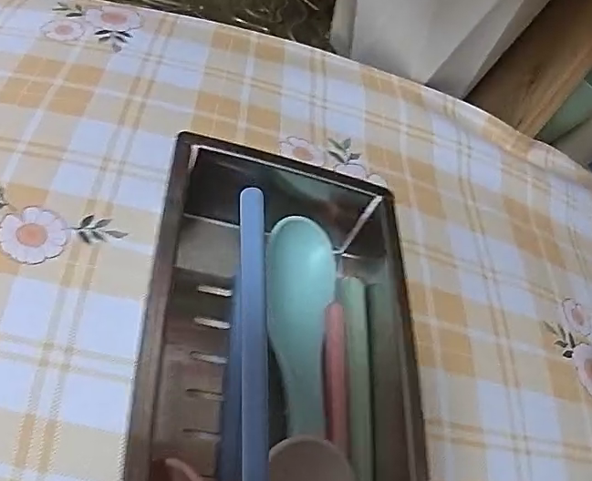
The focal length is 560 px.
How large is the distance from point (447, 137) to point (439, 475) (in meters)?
0.239

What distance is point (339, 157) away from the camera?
326 millimetres

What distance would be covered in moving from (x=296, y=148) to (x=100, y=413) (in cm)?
18.7

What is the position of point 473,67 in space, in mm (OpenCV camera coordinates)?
(136, -137, 404)

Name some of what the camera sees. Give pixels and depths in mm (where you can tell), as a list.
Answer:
- metal tray (166, 337)
- blue chopstick (250, 337): 143 mm

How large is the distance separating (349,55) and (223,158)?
0.245 metres

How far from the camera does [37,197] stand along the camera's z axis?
22.8 centimetres

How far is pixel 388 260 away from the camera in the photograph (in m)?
0.224

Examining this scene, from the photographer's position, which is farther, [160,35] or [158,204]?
[160,35]

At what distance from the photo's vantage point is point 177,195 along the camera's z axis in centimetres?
20.1

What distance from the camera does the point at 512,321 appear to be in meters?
0.294

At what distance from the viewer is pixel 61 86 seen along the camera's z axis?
0.921ft

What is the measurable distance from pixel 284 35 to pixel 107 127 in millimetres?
235

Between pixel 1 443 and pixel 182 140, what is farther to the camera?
pixel 182 140

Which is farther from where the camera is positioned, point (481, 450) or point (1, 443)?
point (481, 450)

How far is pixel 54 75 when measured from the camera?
0.285 m

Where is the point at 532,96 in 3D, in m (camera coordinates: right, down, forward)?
(0.182, -0.119, 0.403)

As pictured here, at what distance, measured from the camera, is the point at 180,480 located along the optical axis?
14.7 centimetres
